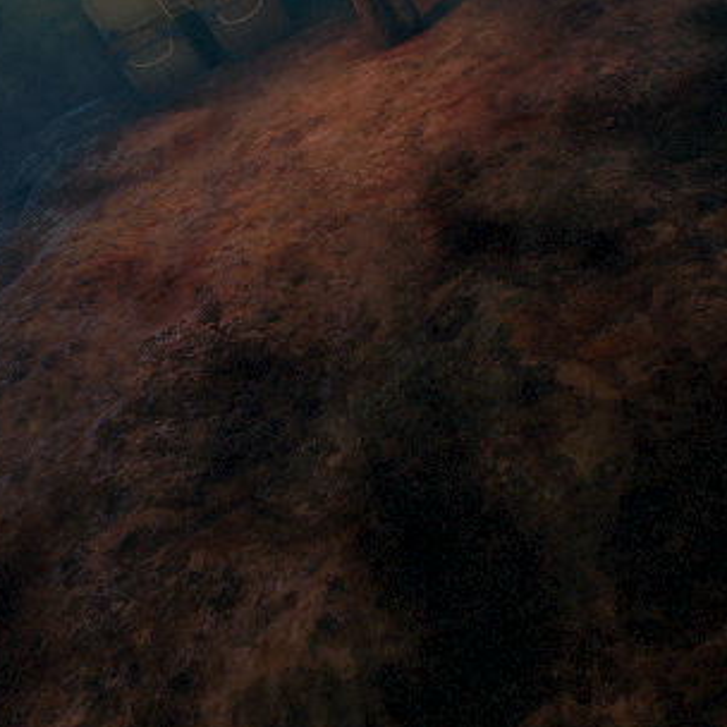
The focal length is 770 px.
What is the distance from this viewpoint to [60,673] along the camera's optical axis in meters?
3.45

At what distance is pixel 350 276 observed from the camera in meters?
4.47

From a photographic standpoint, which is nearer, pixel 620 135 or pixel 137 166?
pixel 620 135

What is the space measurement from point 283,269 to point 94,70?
29.0ft

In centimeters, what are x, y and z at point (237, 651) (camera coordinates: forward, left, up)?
(298, 39, -94)

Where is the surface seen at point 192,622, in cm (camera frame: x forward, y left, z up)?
(322, 59, -90)

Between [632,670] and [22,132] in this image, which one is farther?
[22,132]

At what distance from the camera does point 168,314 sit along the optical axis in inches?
203

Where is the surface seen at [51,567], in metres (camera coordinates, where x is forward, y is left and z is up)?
(3.95, 1.33, -0.84)

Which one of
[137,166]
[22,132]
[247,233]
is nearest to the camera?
[247,233]

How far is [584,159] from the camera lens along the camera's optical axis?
13.6 ft

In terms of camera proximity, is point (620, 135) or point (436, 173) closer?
point (620, 135)

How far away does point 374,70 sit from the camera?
673cm

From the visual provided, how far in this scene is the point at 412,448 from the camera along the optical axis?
326 centimetres

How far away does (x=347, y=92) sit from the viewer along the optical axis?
6.74 m

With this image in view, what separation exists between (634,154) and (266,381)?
2.31 metres

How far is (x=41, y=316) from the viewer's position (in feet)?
19.4

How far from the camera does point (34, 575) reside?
3.97m

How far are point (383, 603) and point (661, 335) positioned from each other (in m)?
1.37

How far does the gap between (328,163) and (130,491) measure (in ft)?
9.29

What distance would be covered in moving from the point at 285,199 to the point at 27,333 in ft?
6.36

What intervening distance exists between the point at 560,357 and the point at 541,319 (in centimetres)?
27

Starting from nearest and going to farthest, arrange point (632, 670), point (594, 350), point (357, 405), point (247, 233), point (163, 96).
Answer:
point (632, 670), point (594, 350), point (357, 405), point (247, 233), point (163, 96)
